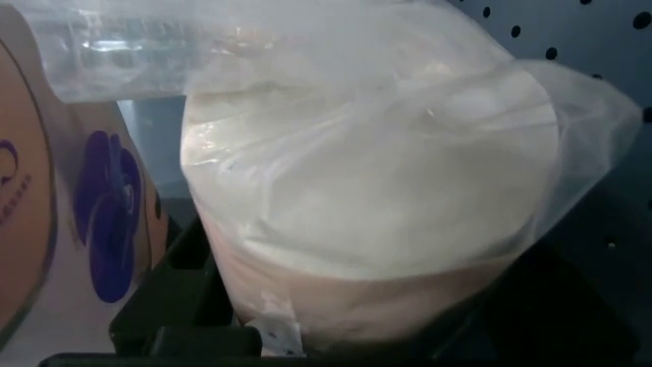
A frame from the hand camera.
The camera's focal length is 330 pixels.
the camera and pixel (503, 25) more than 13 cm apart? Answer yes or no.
Yes
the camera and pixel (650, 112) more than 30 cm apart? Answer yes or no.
No
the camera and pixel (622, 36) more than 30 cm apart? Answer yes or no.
No
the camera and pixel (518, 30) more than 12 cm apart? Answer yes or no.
Yes
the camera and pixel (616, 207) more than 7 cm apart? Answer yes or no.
Yes
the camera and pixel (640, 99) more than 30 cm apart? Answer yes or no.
No
